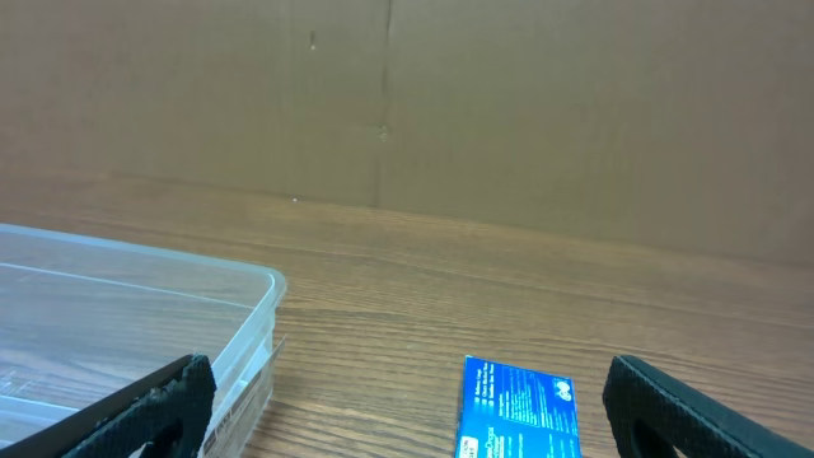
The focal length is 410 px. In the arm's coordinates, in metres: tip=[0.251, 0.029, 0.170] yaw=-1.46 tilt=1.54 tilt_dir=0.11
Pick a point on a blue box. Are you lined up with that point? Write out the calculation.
Blue box: at (520, 410)
Spot straight below the gripper: below the picture
Gap right in the picture ≈ 0.095 m
Gap up in the picture ≈ 0.127 m
Picture right, in the arm's axes = (cos(yaw), sin(yaw)) = (cos(-1.46), sin(-1.46)) = (0.111, -0.994)
Picture up, in the arm's axes = (-sin(yaw), cos(yaw)) = (0.994, 0.111)
Move = gap right × picture right + gap up × picture up = 0.095 × (0.111, -0.994) + 0.127 × (0.994, 0.111) = (0.137, -0.080) m
New position = tip + move = (0.251, 0.029) + (0.137, -0.080) = (0.388, -0.051) m
Distance to move = √(0.137² + (-0.080)²) = 0.159 m
Lined up (within 0.02 m)? 0.159 ≥ 0.02, so no
